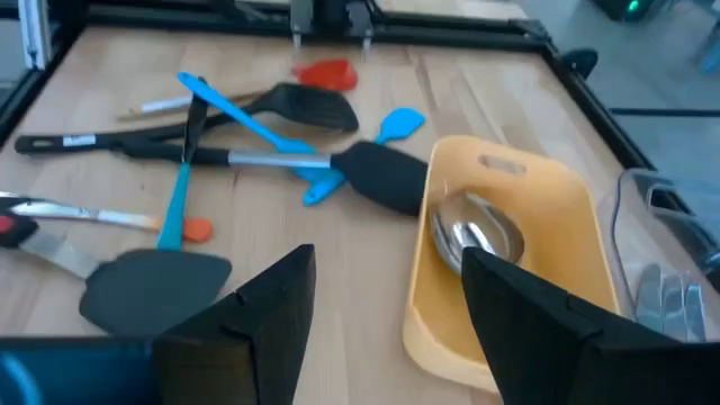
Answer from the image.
Tell me the distance from the viewpoint to the steel scoop located at (478,239).
approximately 32.2 cm
I'd like to know which is nearer the camera: the spot at (683,20) or the spot at (124,149).
the spot at (124,149)
Does the spot at (698,286) lie farther from the camera than the spot at (293,322)? Reply YES or NO.
YES
Tell me how far into the scene the spot at (95,161) sits, measured from the camera.
approximately 37.0 cm
Using depth, how far is the steel scoop located at (478,239) from the spot at (95,161)?
approximately 38.6 cm
From the camera, how far is the spot at (585,324)?
approximately 6.3 cm
what is distance between the spot at (683,20) and the spot at (519,35)
approximately 360.8 cm
